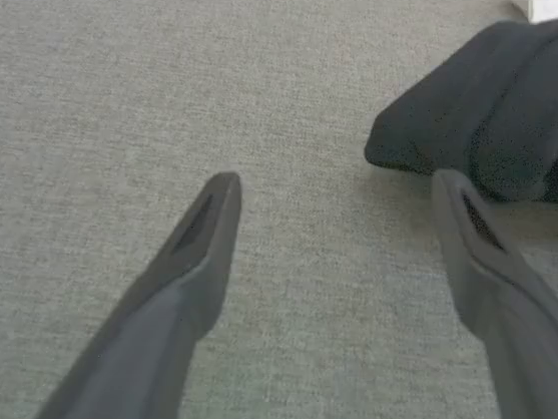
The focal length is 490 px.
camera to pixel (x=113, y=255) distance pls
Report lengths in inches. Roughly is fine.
6 inches.
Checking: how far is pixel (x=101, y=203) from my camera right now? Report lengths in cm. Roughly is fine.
16 centimeters.
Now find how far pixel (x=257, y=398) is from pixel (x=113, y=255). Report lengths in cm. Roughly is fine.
6 centimeters.
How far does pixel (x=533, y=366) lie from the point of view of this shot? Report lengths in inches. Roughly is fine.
3 inches.
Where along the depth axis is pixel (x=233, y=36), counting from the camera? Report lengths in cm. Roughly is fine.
22 centimeters.
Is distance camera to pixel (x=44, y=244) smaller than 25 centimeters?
Yes.
